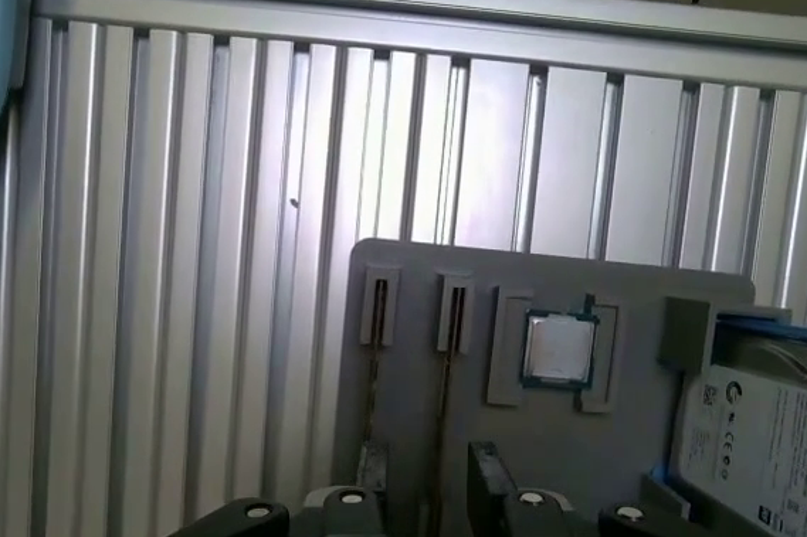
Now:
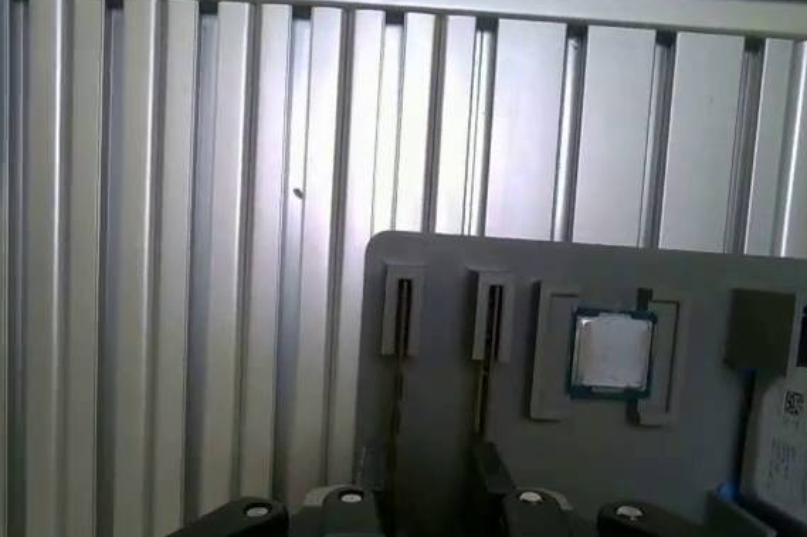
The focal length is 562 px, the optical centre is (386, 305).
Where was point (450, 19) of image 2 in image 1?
[429, 57]
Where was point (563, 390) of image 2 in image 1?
[517, 380]
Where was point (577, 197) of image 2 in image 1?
[535, 214]
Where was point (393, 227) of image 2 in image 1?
[375, 235]
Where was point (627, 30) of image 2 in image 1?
[582, 71]
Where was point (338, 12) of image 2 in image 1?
[333, 48]
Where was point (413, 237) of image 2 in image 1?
[391, 244]
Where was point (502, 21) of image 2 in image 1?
[474, 61]
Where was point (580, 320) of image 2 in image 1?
[532, 320]
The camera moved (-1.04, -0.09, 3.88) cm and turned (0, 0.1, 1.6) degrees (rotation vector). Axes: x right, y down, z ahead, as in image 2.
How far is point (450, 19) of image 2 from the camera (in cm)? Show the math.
In image 1: (429, 57)
Lens distortion: small
Corrected for the turn = (429, 57) rotated by (0, -0.1, -1.6) degrees = (421, 56)
Disparity in y = 56 - 19 = 37 px
Pixels from centre = 56 - 305 = -249 px
Depth = (focal length · move down - pixels from centre · move ahead) / disparity = (562 · (-0.09) - (-249) · 3.88) / 37 = (-50.58 - (-966.12)) / 37 = 915.54 / 37 = 24.7 cm
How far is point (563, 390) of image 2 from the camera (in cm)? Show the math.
In image 1: (517, 380)
Lens distortion: small
Corrected for the turn = (517, 380) rotated by (0, -0.1, -1.6) degrees = (518, 376)
Disparity in x = 518 - 563 = -45 px
Pixels from centre = 518 - 386 = 132 px
Depth = (focal length · move right - pixels from centre · move ahead) / disparity = (562 · (-1.04) - 132 · 3.88) / (-45) = (-584.48 - 512.16) / (-45) = -1096.64 / (-45) = 24.4 cm
